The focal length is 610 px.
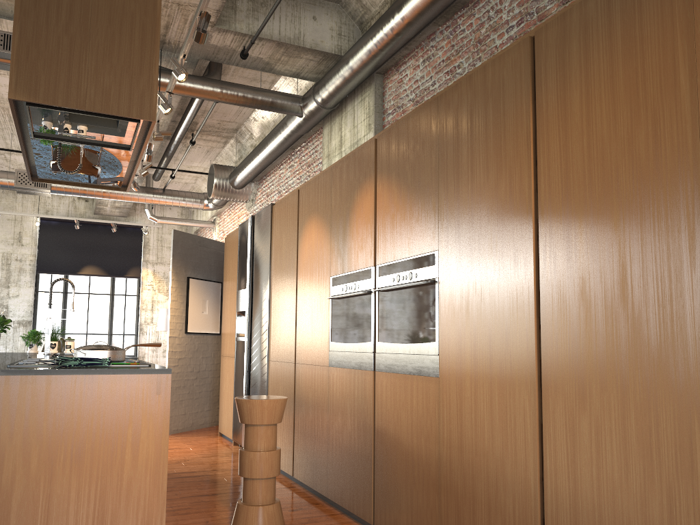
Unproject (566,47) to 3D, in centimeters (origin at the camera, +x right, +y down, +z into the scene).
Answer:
(103, -112, 290)

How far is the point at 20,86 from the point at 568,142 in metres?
2.59

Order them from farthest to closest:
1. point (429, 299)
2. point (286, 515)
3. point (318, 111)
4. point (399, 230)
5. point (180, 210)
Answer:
1. point (180, 210)
2. point (318, 111)
3. point (286, 515)
4. point (399, 230)
5. point (429, 299)

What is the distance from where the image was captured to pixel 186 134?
447 inches

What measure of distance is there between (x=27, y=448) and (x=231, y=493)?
10.5 ft

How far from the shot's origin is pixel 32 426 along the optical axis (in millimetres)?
2689

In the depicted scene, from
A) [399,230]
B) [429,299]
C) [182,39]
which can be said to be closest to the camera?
[429,299]

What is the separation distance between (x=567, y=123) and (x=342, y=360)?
2844 mm

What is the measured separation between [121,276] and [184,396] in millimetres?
7401

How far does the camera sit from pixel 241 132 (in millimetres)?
11082

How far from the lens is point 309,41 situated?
22.1 ft

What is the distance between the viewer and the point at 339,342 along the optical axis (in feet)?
16.9

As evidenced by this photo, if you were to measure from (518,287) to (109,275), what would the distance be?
14403 mm

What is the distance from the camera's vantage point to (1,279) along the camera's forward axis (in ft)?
48.4

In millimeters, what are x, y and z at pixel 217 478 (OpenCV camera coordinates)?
(-1362, 2016, 6208)

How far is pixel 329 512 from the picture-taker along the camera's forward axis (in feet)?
16.5

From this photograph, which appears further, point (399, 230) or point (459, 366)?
point (399, 230)

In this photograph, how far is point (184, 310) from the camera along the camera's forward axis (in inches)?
376

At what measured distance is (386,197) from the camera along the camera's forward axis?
4507 mm

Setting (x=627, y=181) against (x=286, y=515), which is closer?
(x=627, y=181)

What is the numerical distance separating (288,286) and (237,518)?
259cm

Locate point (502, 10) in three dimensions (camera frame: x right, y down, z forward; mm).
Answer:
(1214, -2167, 4837)

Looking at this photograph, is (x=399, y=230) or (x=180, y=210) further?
(x=180, y=210)
